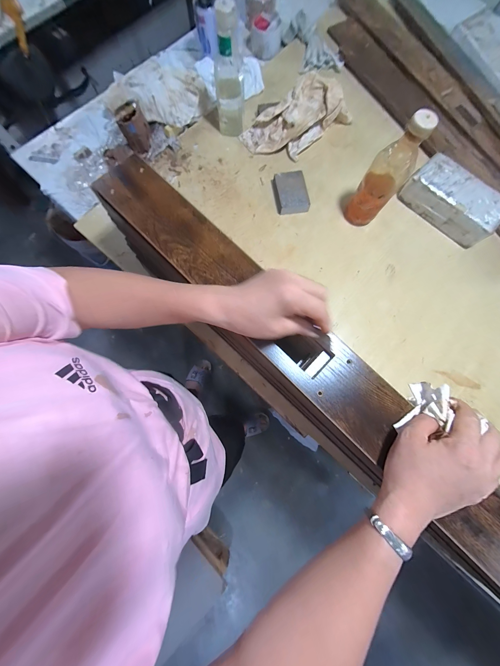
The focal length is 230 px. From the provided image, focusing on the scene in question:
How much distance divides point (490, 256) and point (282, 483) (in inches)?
45.30

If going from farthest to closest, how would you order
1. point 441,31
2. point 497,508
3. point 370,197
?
point 441,31 → point 370,197 → point 497,508

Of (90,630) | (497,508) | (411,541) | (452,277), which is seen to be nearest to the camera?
(90,630)

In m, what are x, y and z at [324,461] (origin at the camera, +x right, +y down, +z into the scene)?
(0.357, 0.619, 1.091)

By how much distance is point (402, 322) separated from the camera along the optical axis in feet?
1.625

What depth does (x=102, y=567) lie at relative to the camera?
0.156 m

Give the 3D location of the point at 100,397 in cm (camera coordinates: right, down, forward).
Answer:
(-15.3, 6.6, 23.3)

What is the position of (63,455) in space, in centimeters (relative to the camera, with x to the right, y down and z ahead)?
(-14.8, 9.7, 18.1)

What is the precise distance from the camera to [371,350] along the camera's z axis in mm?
475

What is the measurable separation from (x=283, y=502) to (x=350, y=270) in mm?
1081

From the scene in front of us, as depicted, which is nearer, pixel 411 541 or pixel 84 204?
pixel 411 541

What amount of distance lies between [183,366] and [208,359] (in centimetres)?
14.3

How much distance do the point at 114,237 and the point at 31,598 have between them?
605 mm

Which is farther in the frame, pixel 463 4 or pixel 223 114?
pixel 463 4

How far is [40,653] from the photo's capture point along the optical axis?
12.0 centimetres

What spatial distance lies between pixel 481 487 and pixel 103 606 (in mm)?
339

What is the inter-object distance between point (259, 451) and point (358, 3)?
1698 mm

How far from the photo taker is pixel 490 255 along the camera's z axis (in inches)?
20.74

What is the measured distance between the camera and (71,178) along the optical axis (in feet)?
1.873

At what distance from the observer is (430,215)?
530 mm

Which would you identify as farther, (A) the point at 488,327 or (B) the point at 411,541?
(A) the point at 488,327

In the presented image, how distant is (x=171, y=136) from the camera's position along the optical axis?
592mm

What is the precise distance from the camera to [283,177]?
1.774 ft
